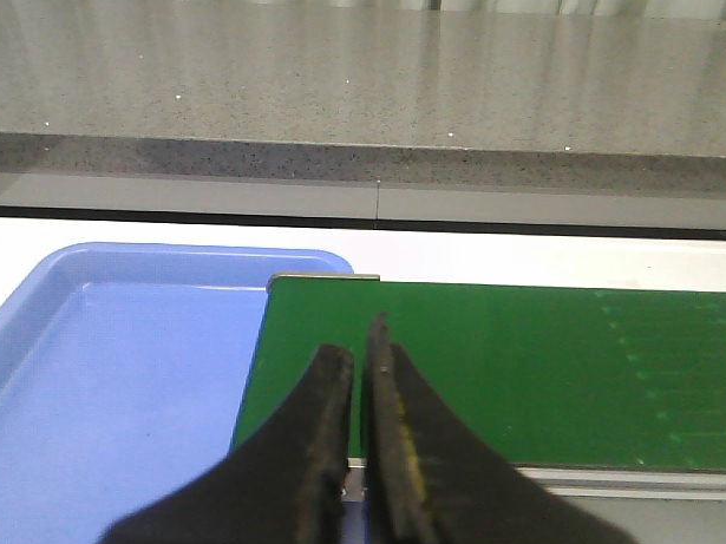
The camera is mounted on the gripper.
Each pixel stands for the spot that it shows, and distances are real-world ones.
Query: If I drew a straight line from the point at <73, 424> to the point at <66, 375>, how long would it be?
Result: Approximately 4.9 centimeters
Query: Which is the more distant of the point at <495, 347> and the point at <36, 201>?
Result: The point at <36, 201>
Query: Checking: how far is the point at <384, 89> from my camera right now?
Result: Approximately 68.8 centimeters
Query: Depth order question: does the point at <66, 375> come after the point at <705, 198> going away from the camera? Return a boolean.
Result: False
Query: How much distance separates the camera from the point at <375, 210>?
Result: Approximately 60.5 centimeters
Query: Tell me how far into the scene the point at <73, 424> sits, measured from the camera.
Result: Approximately 39.2 centimeters
